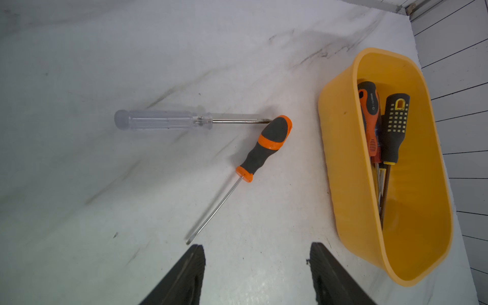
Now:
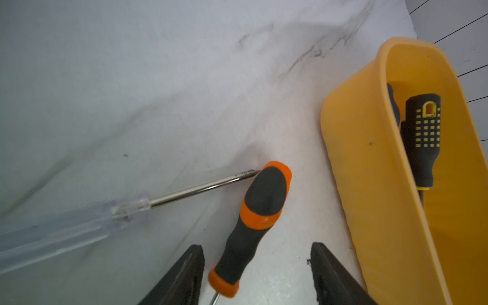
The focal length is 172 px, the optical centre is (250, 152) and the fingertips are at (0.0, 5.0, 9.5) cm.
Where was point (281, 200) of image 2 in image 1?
[284, 136]
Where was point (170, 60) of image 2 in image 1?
[227, 45]
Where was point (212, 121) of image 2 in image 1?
[246, 86]
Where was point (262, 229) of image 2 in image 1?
[270, 149]
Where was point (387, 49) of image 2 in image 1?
[361, 55]
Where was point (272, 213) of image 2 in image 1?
[277, 141]
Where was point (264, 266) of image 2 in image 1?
[267, 181]
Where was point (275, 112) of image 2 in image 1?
[287, 89]
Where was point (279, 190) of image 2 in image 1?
[283, 130]
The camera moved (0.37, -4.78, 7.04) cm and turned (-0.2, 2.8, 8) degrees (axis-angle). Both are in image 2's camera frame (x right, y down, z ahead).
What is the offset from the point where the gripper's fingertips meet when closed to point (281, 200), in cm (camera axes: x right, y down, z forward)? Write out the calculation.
In image 1: (284, 136)
Lens distortion: small
With the camera's turn undone = (284, 136) rotated by (0.2, -2.8, -8) degrees = (273, 132)
Shift in y = 132 - 200 = -68 px
Pixels from centre = 132 - 152 = -20 px
Depth = (focal length * move down - pixels from centre * move ahead) / shift = (172 * (-4.78) - (-20) * 7.04) / (-68) = (-822.16 - (-140.8)) / (-68) = -681.36 / (-68) = 10.0 cm
Right of the camera ~ 1.8 cm
Down from the camera ~ 2.6 cm
Offset = (right, down, depth) - fingertips = (1.8, 2.6, 10.0) - (0.0, 5.0, 9.5) = (1.8, -2.4, 0.5) cm
Between the fingers? no
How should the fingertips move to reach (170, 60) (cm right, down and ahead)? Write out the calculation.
In image 1: (227, 45)
Lens distortion: small
With the camera's turn undone = (227, 45) rotated by (0.2, -2.8, -8) degrees = (203, 48)
Shift in x = 203 - 170 = 33 px
Pixels from centre = 203 - 250 = -47 px
Depth = (focal length * move right - pixels from centre * move ahead) / shift = (172 * 0.37 - (-47) * 7.04) / 33 = (63.64 - (-330.88)) / 33 = 394.52 / 33 = 12.0 cm
Right of the camera ~ -5.6 cm
Down from the camera ~ -6.0 cm
Offset = (right, down, depth) - fingertips = (-5.6, -6.0, 12.0) - (0.0, 5.0, 9.5) = (-5.6, -11.0, 2.5) cm
Between the fingers? no
